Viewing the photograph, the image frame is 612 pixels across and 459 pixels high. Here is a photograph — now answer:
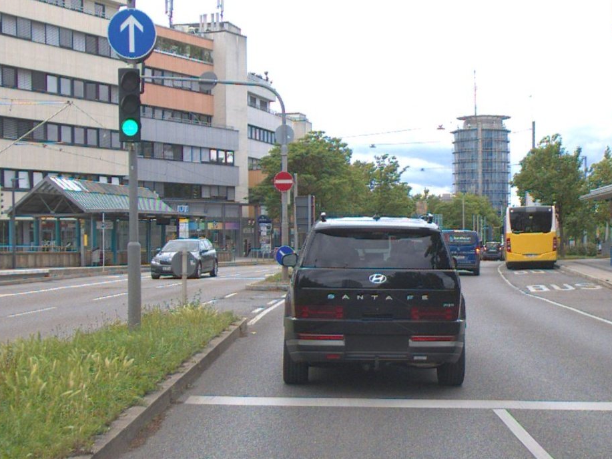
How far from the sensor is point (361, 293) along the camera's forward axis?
392 inches

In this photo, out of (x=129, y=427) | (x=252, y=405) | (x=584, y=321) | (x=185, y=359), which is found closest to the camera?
(x=129, y=427)

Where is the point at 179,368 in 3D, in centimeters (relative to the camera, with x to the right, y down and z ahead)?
(-128, 136, 1109)

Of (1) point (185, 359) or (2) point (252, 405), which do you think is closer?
(2) point (252, 405)

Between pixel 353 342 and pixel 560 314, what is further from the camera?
pixel 560 314

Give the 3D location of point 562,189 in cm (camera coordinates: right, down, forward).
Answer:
(1701, -249, 7064)

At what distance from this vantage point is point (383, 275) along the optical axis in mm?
9847

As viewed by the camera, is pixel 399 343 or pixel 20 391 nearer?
pixel 20 391

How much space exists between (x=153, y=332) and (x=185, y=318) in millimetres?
2239

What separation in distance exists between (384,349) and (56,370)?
9.69 feet

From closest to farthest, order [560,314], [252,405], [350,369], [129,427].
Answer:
[129,427] < [252,405] < [350,369] < [560,314]

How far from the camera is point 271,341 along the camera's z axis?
629 inches

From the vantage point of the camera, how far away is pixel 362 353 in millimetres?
9939

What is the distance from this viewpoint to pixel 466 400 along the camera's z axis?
10.3 metres

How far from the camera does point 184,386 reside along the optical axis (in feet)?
34.4

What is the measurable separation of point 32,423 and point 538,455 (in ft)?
11.6

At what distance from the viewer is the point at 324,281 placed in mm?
9935

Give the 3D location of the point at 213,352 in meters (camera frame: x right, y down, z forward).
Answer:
(-1.11, 1.42, 13.15)

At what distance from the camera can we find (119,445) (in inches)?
291

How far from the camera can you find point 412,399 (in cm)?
1026

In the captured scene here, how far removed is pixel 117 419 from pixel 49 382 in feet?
1.86

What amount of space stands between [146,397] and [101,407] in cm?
79

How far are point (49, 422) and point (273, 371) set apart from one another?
5166 millimetres
